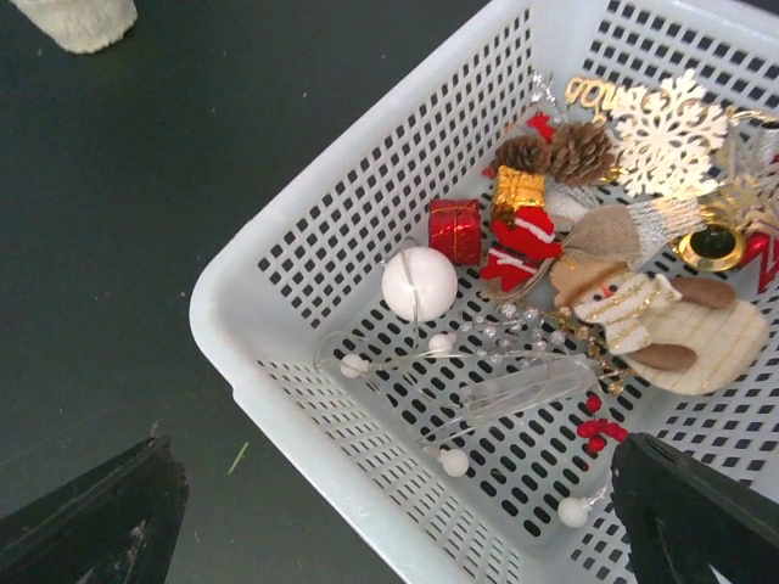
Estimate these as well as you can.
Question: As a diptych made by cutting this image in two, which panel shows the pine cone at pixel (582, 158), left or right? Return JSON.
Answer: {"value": "right"}

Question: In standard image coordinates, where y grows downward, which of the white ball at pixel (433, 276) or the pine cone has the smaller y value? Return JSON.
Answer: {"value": "the pine cone"}

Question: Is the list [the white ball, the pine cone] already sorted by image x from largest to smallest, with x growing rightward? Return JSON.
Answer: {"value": "no"}

